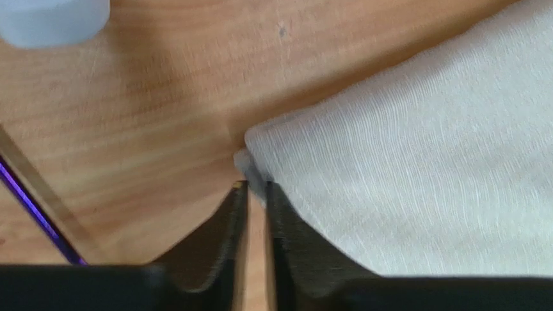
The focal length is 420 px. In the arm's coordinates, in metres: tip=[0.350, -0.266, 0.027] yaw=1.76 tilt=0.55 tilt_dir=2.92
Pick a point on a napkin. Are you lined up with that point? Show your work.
Napkin: pixel (469, 155)
Spot straight below the gripper: (249, 177)
Error right in the picture: about 0.096 m
Error up in the picture: about 0.002 m
Picture right, in the arm's axes = (cos(yaw), sin(yaw)) = (cos(1.76), sin(1.76)) = (-0.188, 0.982)
Picture up, in the arm's axes = (-sin(yaw), cos(yaw)) = (-0.982, -0.188)
Move = error right * picture right + error up * picture up = 0.096 * (-0.188, 0.982) + 0.002 * (-0.982, -0.188) = (-0.020, 0.094) m
Goal = tip + move = (0.350, -0.266) + (-0.020, 0.094) = (0.330, -0.172) m
Length of the move = sqrt((-0.020)^2 + 0.094^2) = 0.096 m
Lined up (within 0.02 m)? 0.096 >= 0.02, so no
